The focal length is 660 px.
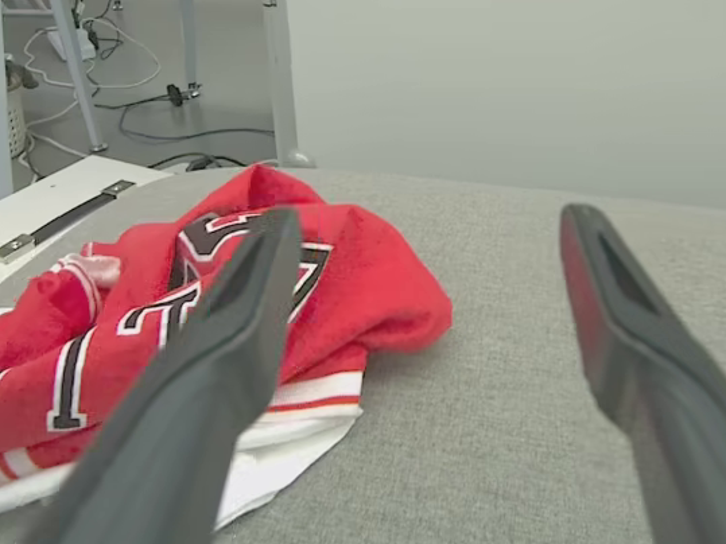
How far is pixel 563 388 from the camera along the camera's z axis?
0.982 feet

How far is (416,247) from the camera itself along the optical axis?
40.0 centimetres

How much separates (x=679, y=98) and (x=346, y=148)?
370 millimetres

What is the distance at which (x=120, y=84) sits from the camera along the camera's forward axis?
175.9 centimetres

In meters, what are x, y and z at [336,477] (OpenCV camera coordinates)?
(-0.010, 0.080, 0.273)

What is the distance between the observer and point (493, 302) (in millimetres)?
353

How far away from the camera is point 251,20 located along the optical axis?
228.9 cm

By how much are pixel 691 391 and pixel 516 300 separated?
0.936 feet

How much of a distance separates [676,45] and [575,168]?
164 millimetres

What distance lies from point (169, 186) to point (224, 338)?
47.7 centimetres

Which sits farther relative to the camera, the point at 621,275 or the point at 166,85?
the point at 166,85

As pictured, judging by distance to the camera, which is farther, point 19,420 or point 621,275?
point 19,420

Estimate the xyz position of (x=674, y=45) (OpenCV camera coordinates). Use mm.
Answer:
(296, -215, 583)

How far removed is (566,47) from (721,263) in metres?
0.326

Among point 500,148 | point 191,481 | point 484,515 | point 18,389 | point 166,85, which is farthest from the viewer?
point 166,85

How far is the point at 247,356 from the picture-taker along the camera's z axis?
0.081 meters

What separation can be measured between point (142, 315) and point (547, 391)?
0.176 meters

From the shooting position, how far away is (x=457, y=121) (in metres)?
0.706

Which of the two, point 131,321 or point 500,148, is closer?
point 131,321

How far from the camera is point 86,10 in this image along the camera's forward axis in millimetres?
2246

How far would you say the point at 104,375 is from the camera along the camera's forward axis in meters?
0.237

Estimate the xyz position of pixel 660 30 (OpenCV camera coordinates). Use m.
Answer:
(0.282, -0.228, 0.580)

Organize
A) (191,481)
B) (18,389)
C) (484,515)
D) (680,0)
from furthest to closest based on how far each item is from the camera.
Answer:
1. (680,0)
2. (484,515)
3. (18,389)
4. (191,481)
